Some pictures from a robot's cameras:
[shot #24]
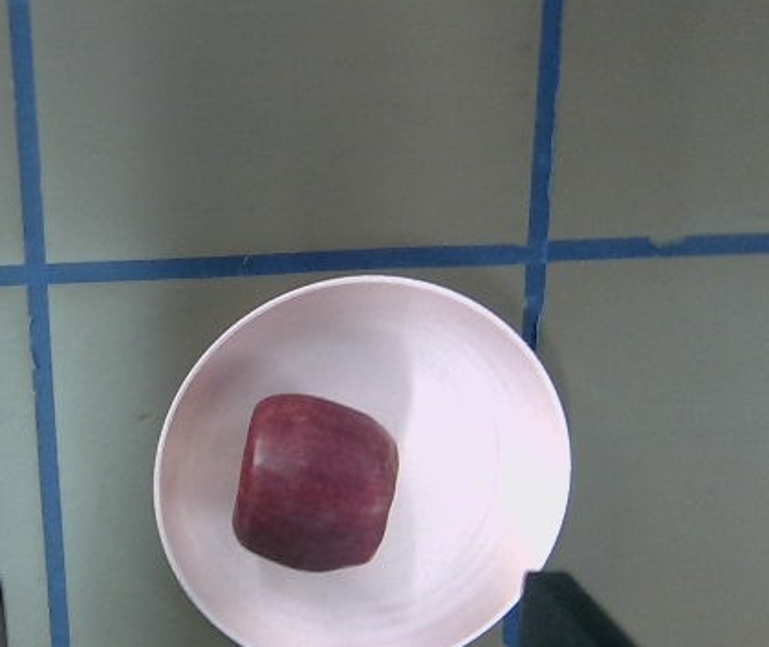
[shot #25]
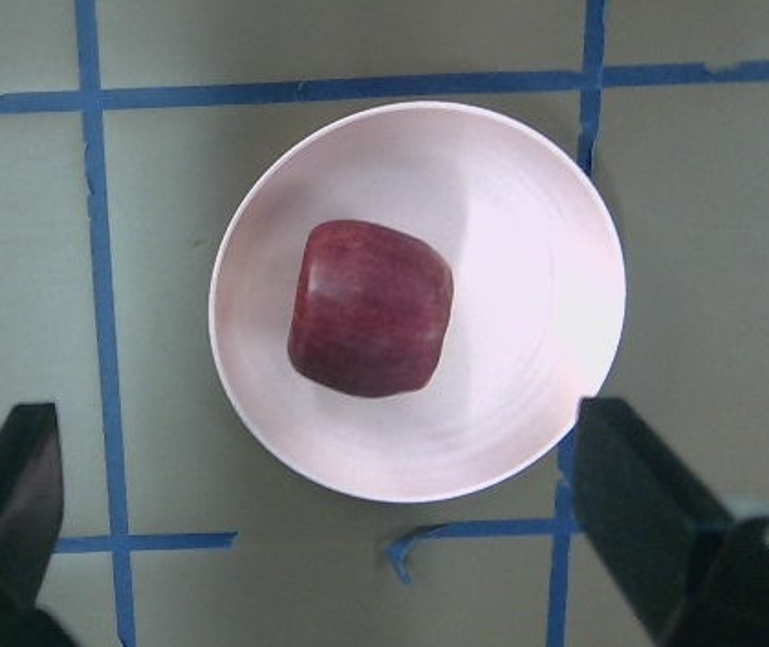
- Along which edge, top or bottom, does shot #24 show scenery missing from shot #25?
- top
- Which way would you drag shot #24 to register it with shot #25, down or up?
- up
